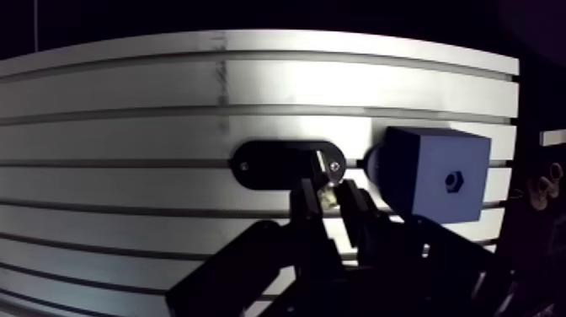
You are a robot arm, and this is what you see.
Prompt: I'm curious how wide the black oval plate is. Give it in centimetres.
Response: 4 centimeters.

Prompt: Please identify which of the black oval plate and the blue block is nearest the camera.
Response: The blue block.

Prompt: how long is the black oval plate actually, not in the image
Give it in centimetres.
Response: 11 centimeters.

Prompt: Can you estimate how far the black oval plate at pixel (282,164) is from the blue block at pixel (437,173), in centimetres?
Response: 13 centimeters.

